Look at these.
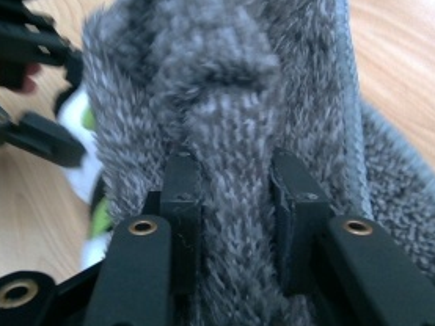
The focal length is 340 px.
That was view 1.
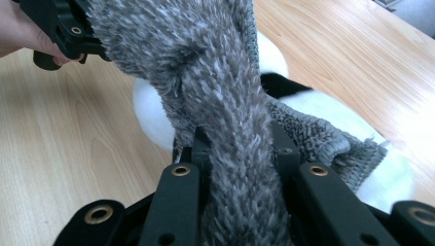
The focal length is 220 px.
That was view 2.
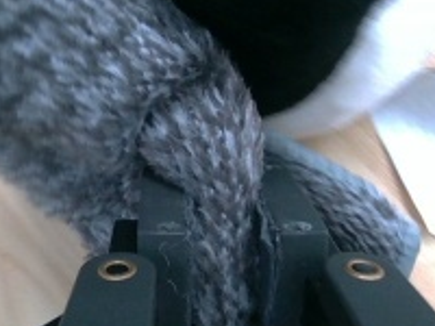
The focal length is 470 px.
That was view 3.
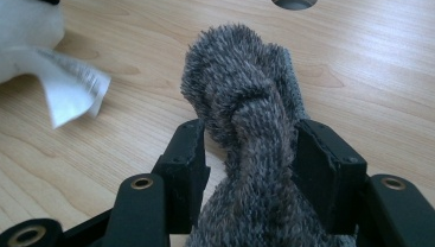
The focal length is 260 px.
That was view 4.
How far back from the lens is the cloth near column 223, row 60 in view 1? 8.8 cm
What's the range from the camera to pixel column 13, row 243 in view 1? 23.7 cm
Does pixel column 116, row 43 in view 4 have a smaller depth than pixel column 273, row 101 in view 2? nope
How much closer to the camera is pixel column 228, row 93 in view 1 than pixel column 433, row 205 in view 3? 9.5 cm
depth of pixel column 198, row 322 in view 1 8.3 cm
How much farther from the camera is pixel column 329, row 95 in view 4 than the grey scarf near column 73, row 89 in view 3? 11.5 cm
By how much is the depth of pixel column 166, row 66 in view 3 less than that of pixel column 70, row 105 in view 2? 18.1 cm
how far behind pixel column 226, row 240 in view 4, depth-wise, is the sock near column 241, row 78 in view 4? 2.3 cm
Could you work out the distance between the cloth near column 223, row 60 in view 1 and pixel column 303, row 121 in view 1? 4.1 cm
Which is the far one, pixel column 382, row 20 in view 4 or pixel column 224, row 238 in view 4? pixel column 382, row 20 in view 4
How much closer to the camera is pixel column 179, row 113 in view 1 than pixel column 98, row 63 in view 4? 14.9 cm
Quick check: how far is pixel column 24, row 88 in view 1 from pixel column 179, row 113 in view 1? 18.8 cm
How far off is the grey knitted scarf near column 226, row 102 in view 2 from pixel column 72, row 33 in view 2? 11.8 cm
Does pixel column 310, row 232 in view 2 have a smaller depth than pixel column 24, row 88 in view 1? yep
